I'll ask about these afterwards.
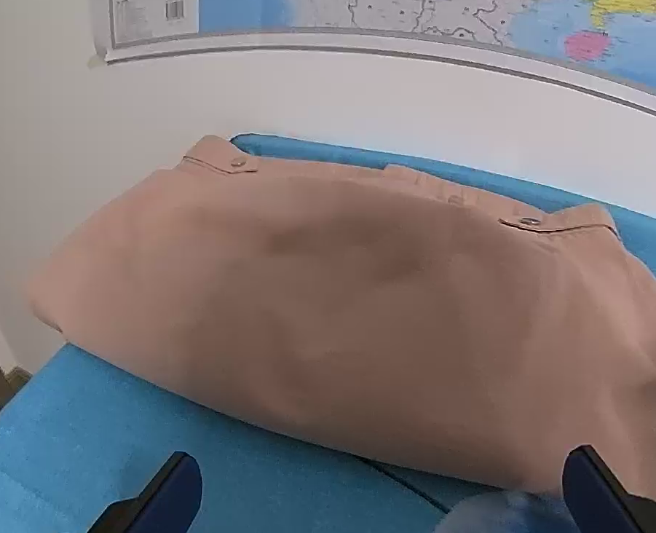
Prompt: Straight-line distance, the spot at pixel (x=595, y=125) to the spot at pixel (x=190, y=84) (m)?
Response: 0.364

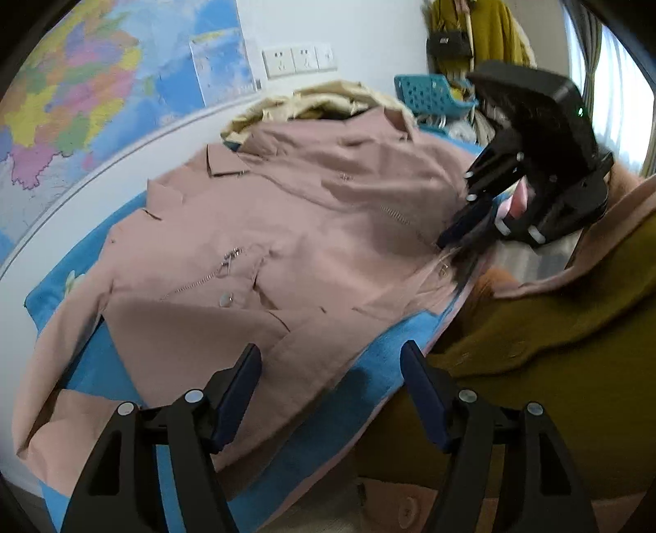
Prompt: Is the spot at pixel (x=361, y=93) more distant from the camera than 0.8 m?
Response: No

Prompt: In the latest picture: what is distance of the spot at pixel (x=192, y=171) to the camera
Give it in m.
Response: 0.440

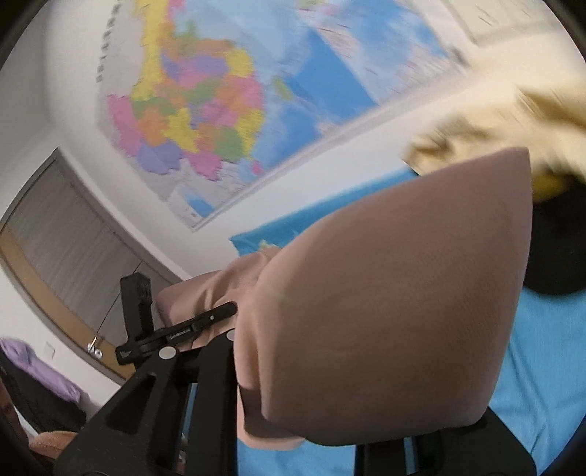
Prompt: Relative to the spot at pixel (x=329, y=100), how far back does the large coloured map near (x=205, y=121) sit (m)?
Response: 0.116

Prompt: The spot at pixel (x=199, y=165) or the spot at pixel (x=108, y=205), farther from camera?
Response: spot at pixel (x=108, y=205)

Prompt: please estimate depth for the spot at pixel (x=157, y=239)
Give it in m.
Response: 1.158

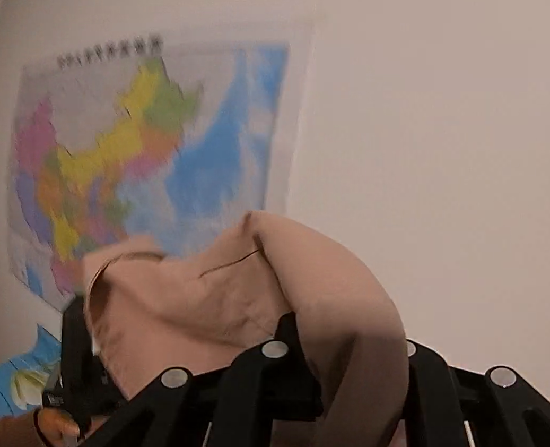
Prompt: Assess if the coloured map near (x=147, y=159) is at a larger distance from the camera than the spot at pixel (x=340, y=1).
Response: Yes

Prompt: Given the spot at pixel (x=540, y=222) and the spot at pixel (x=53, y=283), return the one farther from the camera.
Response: spot at pixel (x=53, y=283)

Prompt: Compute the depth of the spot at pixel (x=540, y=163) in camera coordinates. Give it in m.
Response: 0.306

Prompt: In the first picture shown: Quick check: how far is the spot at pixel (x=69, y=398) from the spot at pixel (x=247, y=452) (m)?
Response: 0.111

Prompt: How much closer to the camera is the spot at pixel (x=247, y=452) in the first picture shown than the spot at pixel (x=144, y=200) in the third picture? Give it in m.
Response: 0.659

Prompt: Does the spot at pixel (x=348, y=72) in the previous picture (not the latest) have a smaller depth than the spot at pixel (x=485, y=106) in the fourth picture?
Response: Yes

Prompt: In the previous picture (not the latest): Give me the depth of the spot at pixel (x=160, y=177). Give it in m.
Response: 0.644

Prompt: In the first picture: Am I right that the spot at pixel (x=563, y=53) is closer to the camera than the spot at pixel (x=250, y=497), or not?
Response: No

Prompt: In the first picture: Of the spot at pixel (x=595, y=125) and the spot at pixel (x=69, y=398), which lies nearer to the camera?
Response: spot at pixel (x=69, y=398)

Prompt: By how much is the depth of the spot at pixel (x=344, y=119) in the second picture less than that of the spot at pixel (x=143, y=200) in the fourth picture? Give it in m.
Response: 0.078

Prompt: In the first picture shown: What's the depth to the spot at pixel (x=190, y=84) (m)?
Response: 0.399

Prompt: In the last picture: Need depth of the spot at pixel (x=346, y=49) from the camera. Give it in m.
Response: 0.397

